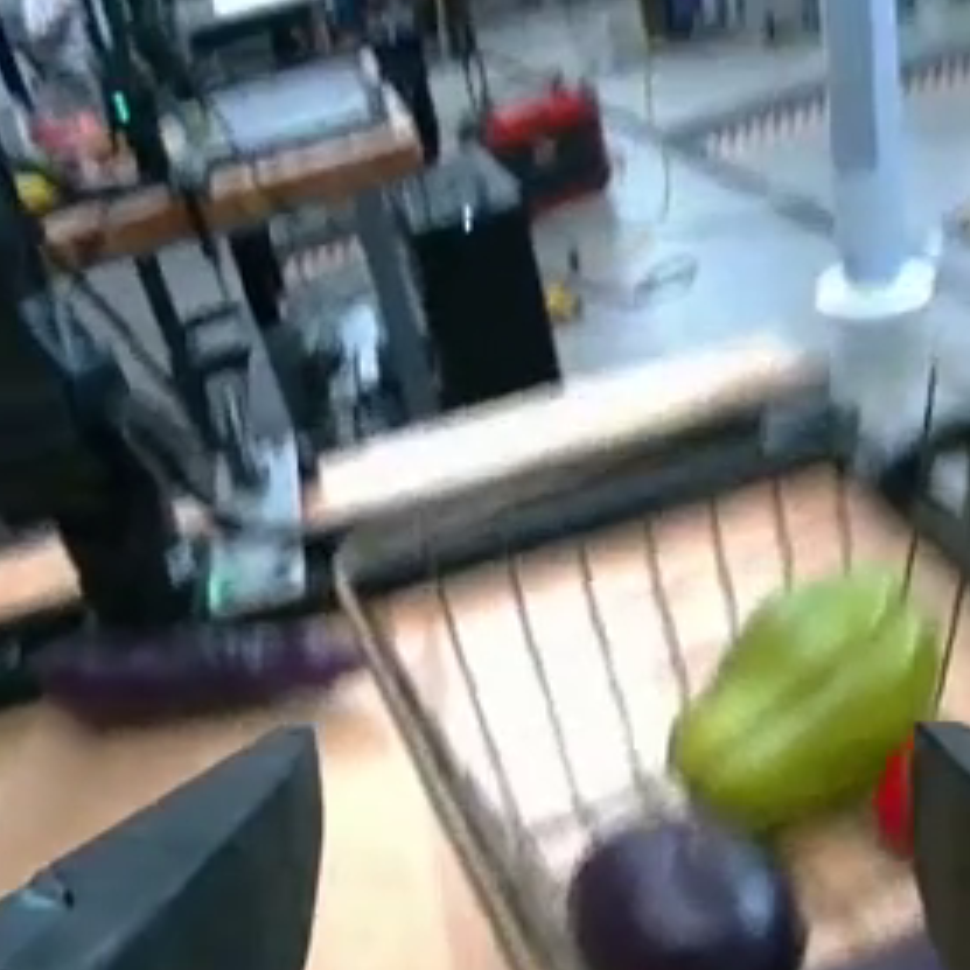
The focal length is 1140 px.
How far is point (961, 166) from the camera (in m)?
3.884
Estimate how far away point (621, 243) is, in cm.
384.0
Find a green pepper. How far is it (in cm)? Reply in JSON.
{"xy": [793, 730], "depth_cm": 37.7}
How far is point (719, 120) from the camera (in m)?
4.957
